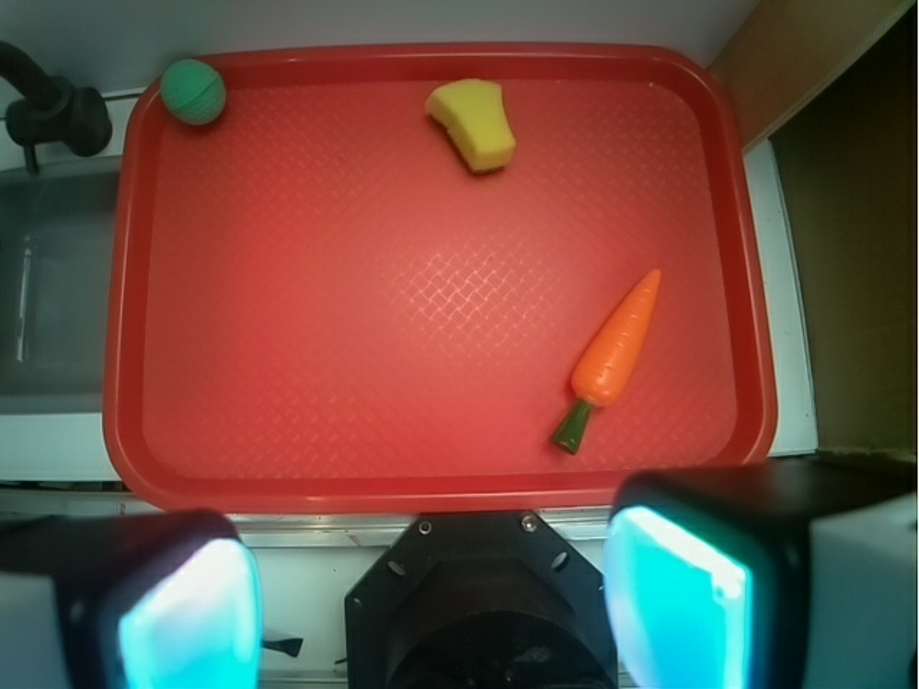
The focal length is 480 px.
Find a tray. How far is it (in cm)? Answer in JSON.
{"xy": [352, 322], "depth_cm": 30.3}
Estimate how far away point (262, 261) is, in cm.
30.8
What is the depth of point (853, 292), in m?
0.267
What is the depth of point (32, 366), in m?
0.301
